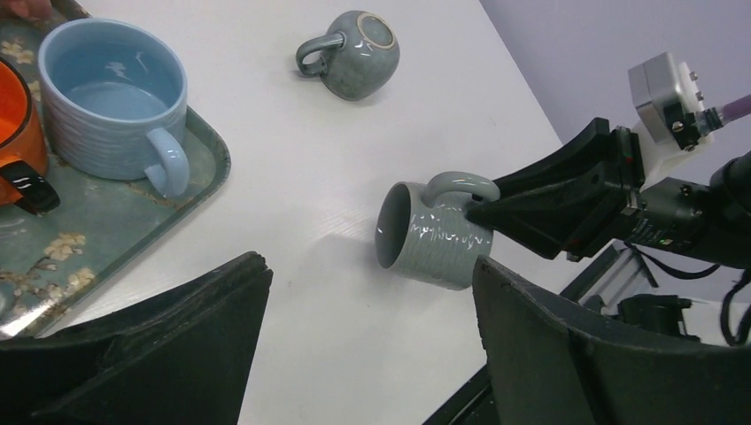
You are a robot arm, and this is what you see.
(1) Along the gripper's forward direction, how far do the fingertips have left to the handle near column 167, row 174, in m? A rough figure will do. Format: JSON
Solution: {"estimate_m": 0.13}
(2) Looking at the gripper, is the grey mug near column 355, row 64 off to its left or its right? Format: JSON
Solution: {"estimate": "left"}
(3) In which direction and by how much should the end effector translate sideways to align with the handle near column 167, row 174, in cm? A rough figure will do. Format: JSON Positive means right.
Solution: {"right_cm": -16}
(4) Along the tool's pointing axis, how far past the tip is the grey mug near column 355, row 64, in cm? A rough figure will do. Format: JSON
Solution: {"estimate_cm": 34}
